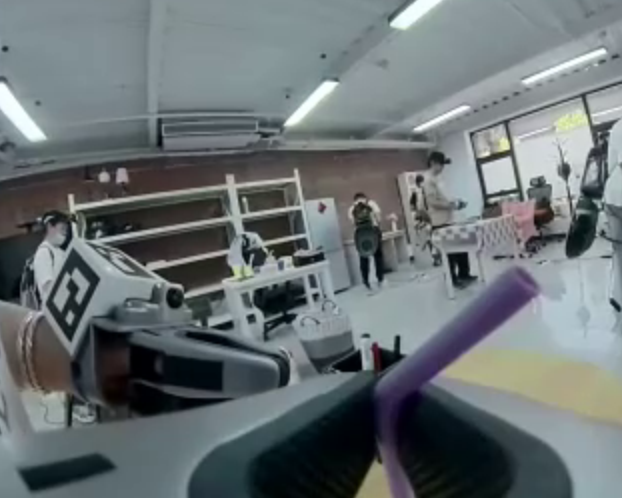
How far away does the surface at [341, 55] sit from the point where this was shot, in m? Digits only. 3.093
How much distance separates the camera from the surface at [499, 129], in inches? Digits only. 164.1
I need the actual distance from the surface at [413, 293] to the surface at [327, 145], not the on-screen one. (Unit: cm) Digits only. 281.2
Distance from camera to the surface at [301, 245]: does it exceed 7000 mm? No
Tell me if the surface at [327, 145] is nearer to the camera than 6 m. Yes
